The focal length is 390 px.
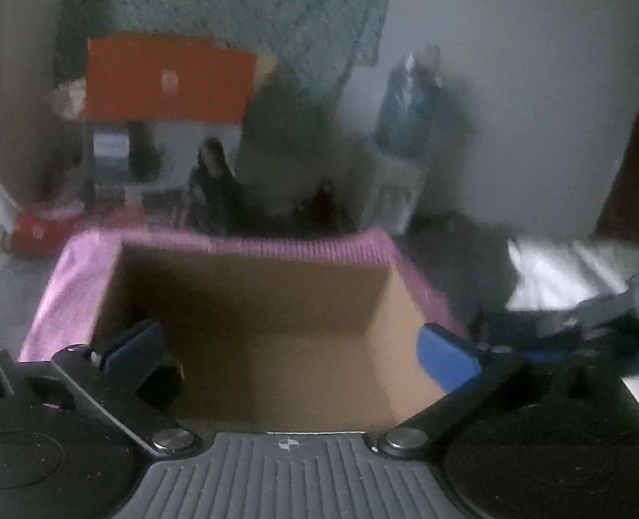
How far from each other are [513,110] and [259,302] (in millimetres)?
2029

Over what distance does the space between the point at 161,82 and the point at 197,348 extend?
72.1cm

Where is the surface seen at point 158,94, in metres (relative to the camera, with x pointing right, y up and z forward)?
(-0.392, 0.404, 0.852)

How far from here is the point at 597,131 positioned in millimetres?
2099

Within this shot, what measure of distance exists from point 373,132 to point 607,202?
2133 mm

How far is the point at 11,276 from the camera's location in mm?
953

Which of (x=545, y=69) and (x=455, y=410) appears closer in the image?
(x=455, y=410)

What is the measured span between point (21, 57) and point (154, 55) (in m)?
0.572

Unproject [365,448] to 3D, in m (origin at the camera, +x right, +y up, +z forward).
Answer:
(0.008, -0.033, 0.064)

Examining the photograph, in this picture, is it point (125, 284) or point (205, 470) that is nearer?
point (205, 470)

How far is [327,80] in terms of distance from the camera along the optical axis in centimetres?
159.1

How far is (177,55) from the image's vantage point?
2.659ft

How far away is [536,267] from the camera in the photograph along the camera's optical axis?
2.331 ft

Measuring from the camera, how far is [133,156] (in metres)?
0.925

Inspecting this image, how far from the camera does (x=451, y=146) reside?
6.270 ft

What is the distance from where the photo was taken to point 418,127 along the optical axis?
1590 millimetres

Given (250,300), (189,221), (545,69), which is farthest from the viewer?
(545,69)

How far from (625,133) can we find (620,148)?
0.411ft

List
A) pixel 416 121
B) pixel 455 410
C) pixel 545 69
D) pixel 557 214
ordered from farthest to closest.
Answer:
pixel 557 214 > pixel 545 69 > pixel 416 121 > pixel 455 410

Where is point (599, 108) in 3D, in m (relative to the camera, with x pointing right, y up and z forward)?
(1.891, 0.950, 2.004)

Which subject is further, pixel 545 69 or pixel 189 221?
pixel 545 69

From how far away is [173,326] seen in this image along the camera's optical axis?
1.401ft

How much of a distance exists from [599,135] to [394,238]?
176.5 cm
